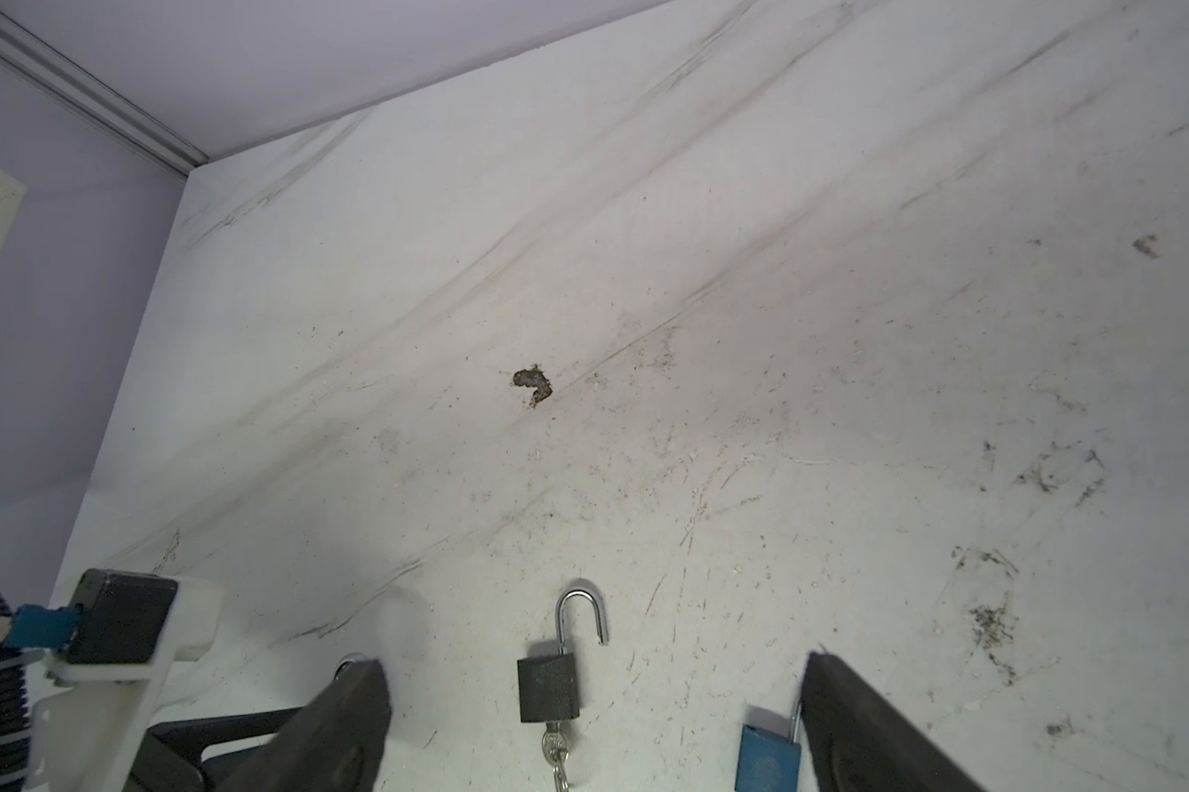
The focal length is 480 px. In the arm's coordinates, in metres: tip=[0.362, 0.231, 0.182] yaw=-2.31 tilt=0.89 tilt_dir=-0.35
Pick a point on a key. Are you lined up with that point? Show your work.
Key: pixel (555, 746)
Spot straight below the gripper: (723, 623)
Error right in the picture ≈ -0.090 m
Error up in the picture ≈ -0.057 m
Picture right, in the arm's axes = (cos(yaw), sin(yaw)) = (cos(-2.31), sin(-2.31)) = (-0.674, -0.739)
Picture up, in the arm's axes = (-sin(yaw), cos(yaw)) = (0.739, -0.674)
Move = error right * picture right + error up * picture up = -0.090 * (-0.674, -0.739) + (-0.057) * (0.739, -0.674) = (0.019, 0.105) m
Target = tip + move = (0.362, 0.231) + (0.019, 0.105) = (0.381, 0.336) m
Length of the move = sqrt(0.019^2 + 0.105^2) = 0.107 m
Lined up (within 0.02 m)? 0.107 >= 0.02, so no
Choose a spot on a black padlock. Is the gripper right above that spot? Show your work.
Black padlock: pixel (548, 689)
Spot straight below the gripper: (723, 623)
Error right in the picture ≈ -0.089 m
Error up in the picture ≈ -0.031 m
Picture right, in the arm's axes = (cos(yaw), sin(yaw)) = (cos(-2.31), sin(-2.31)) = (-0.674, -0.739)
Picture up, in the arm's axes = (-sin(yaw), cos(yaw)) = (0.739, -0.674)
Move = error right * picture right + error up * picture up = -0.089 * (-0.674, -0.739) + (-0.031) * (0.739, -0.674) = (0.037, 0.087) m
Target = tip + move = (0.362, 0.231) + (0.037, 0.087) = (0.399, 0.318) m
Length of the move = sqrt(0.037^2 + 0.087^2) = 0.095 m
Lined up (within 0.02 m)? 0.095 >= 0.02, so no
